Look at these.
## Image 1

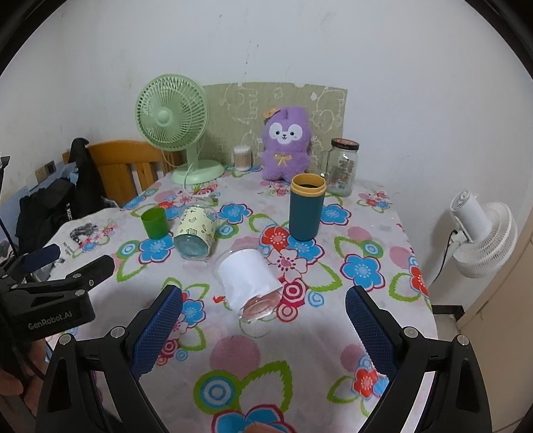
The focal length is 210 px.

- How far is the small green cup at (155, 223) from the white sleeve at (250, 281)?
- 244 mm
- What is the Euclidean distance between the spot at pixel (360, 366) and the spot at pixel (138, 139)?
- 983 mm
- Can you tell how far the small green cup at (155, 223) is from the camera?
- 363 mm
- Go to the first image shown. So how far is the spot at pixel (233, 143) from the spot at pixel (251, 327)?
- 593 mm
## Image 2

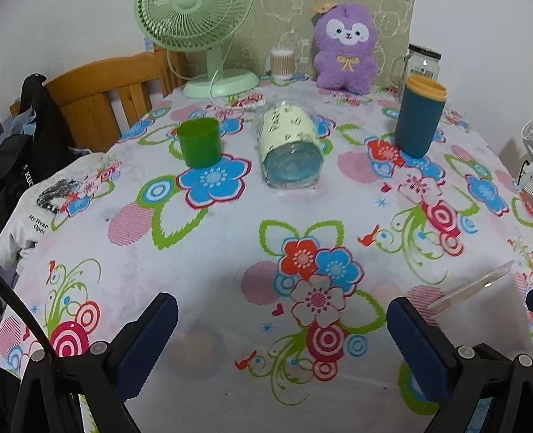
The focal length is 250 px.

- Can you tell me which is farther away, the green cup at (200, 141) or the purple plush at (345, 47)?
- the purple plush
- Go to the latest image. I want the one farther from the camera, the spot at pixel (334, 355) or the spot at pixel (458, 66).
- the spot at pixel (458, 66)
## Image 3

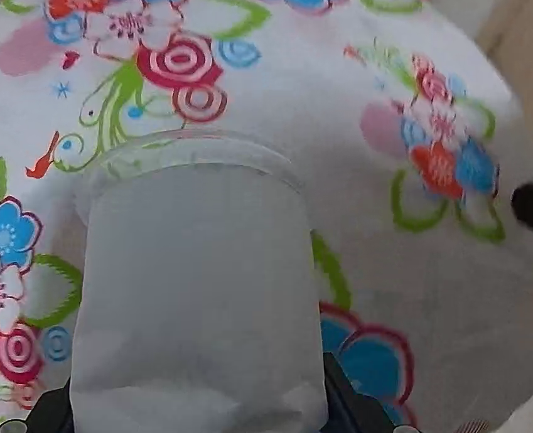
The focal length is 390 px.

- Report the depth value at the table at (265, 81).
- 218 mm
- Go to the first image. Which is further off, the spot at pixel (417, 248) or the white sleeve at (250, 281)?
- the spot at pixel (417, 248)
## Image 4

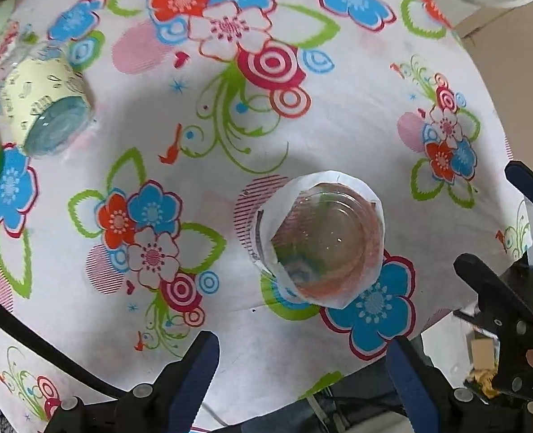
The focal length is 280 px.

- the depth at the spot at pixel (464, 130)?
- 213 mm
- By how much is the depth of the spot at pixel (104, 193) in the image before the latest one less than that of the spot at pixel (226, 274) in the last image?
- 99 mm
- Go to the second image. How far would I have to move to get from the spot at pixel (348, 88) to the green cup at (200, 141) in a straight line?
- 376 mm
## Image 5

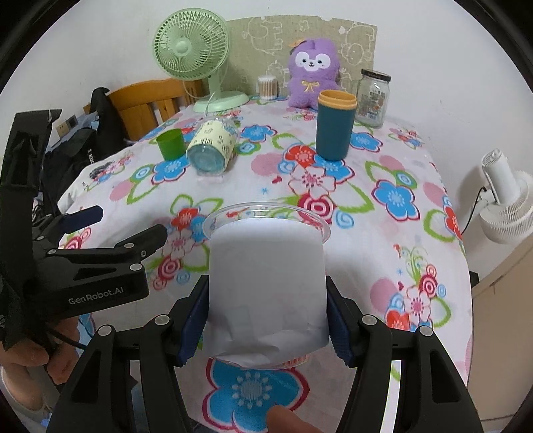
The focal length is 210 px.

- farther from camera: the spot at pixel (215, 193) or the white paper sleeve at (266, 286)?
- the spot at pixel (215, 193)
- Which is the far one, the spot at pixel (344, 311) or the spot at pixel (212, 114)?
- the spot at pixel (212, 114)
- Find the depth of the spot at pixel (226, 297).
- 88 mm
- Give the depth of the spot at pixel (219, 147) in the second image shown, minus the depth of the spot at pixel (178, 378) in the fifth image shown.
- 172 mm
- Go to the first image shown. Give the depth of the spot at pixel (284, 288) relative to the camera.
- 294 mm
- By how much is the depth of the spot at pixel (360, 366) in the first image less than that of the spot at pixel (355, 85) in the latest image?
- 286 mm
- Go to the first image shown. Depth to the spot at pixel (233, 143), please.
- 680 mm
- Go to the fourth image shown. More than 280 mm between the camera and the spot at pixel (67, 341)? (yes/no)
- no
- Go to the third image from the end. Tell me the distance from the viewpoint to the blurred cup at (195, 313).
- 78 mm
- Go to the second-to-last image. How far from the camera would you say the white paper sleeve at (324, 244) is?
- 128 mm
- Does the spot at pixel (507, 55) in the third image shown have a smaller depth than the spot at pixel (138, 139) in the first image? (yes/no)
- no
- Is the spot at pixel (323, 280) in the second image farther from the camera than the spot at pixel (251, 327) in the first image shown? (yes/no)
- no
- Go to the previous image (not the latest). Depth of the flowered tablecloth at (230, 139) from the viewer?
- 195 mm
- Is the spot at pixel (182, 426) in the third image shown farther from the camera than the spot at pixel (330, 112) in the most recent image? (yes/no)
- no
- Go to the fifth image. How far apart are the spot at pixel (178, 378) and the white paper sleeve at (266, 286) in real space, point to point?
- 140 mm
